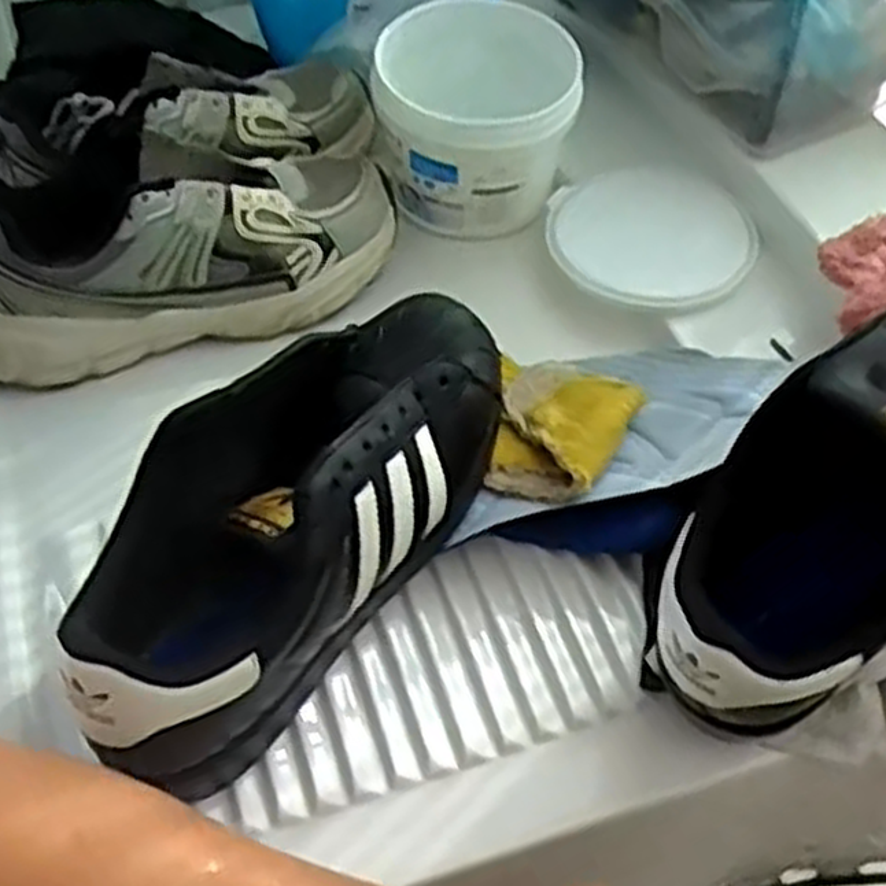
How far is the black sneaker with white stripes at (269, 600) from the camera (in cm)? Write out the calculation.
Edge pixels: (470, 309), (89, 748)
Actual span ≈ 25.9 cm
Span in the image = sqrt((470 - 89)^2 + (748 - 309)^2) = 581 px
Focal length ≈ 1090 px
Depth = focal length * actual span / span in the image = 1090 * 25.9 / 581 = 48.6 cm
